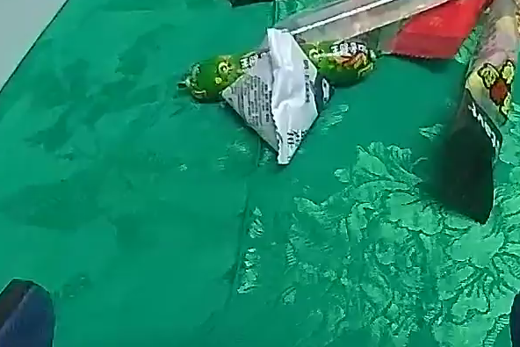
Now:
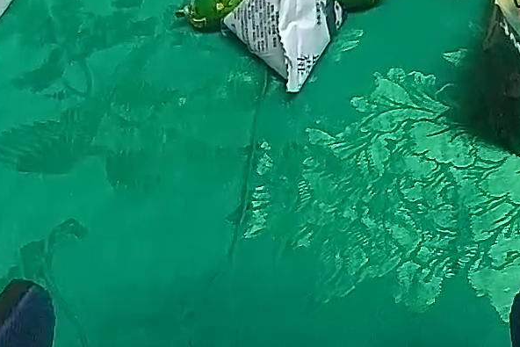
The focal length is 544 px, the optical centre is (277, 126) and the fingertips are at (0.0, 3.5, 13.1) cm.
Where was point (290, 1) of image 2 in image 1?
[282, 82]
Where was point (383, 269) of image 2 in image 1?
[358, 323]
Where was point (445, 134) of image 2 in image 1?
[418, 204]
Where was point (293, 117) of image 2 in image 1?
[283, 186]
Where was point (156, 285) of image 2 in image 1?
[158, 334]
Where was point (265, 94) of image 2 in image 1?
[258, 164]
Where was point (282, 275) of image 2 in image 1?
[270, 327]
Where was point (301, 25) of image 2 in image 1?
[292, 104]
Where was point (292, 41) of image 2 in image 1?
[283, 118]
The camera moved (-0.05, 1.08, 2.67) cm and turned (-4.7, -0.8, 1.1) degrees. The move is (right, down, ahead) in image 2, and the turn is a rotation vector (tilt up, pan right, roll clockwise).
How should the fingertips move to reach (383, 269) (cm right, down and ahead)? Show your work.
Same point in image 1: (358, 323)
Lens distortion: large, but it has little effect on this depth
With the camera's turn undone = (358, 323) rotated by (4.7, 0.8, -1.1) degrees = (367, 273)
Disparity in x = 367 - 383 = -16 px
Pixels from centre = 367 - 277 = 90 px
Depth = (focal length · move right - pixels from centre · move ahead) / disparity = (544 · (-0.05) - 90 · 2.67) / (-16) = (-27.2 - 240.3) / (-16) = -267.5 / (-16) = 16.7 cm
Right of the camera ≈ 3.4 cm
Down from the camera ≈ 4.6 cm
From the fingertips = (right, down, depth) - fingertips = (3.4, 4.6, 16.7) - (0.0, 3.5, 13.1) = (3.4, 1.1, 3.6) cm
Between the fingers? no
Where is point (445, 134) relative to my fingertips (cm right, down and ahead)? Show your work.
Same point in image 1: (418, 204)
Lens distortion: too large to triangulate
Depth by eye ≈ 20.2 cm
Right of the camera ≈ 6.5 cm
Down from the camera ≈ 0.3 cm
From the fingertips = (right, down, depth) - fingertips = (6.5, 0.3, 20.2) - (0.0, 3.5, 13.1) = (6.5, -3.2, 7.1) cm
Between the fingers? no
